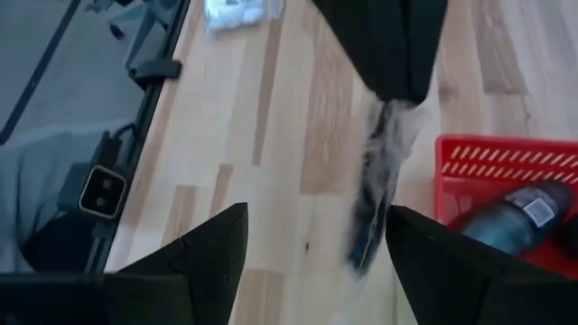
(1) Is the red tray at (486,165) on the left or right of the gripper as seen in the photo?
Solution: Right.
(2) Is the dark bottle at (517,220) on the left or right of the gripper as seen in the photo?
Solution: Right.
(3) How far does the hand have to reach forward to get level with the dark bottle at (517,220), in cm?
Solution: 8.5 cm.
(4) remaining TCP advance to the red tray at (486,165), in cm?
Solution: 13.0 cm.
